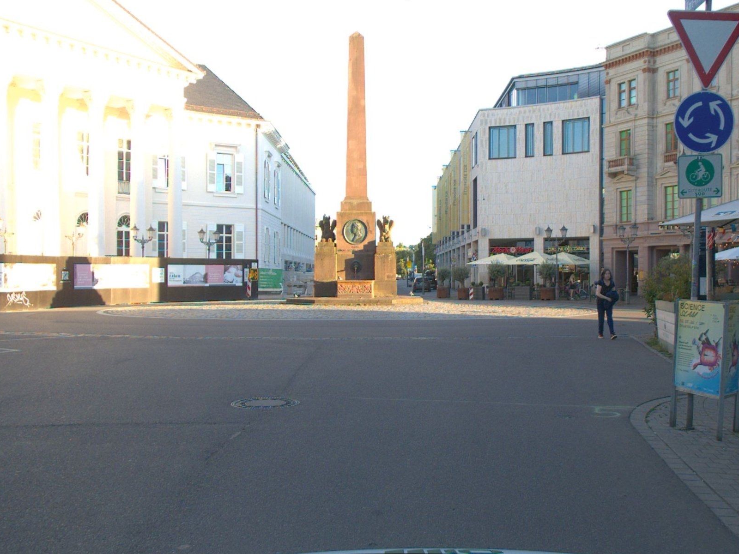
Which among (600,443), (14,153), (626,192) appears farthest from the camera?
(626,192)

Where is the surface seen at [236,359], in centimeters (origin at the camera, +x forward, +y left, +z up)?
(1306, 230, -137)

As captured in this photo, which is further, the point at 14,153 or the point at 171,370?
the point at 14,153

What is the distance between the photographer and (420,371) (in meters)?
11.6

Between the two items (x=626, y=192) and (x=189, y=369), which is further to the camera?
(x=626, y=192)

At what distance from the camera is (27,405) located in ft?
29.0

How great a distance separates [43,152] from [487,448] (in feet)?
157

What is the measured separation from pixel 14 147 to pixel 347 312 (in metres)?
30.2

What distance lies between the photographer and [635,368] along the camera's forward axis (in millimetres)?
12195

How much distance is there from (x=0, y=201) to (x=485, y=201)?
34.1m

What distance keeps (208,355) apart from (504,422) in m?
7.57

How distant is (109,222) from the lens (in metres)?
51.3

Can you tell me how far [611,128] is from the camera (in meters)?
53.0

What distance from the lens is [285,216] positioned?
77.5 metres

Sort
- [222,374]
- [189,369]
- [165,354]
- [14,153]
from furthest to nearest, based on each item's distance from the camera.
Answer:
[14,153] > [165,354] > [189,369] > [222,374]

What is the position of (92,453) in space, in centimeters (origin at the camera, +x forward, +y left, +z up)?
(641, 233, -141)

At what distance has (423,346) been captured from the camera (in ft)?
50.9

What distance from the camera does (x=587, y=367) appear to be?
40.3 ft

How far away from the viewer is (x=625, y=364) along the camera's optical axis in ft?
41.9

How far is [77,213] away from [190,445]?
46.7 metres

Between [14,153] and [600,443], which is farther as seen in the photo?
[14,153]

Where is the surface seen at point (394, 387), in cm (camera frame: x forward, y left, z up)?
(994, -33, -140)

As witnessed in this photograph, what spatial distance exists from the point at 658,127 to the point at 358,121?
2601cm
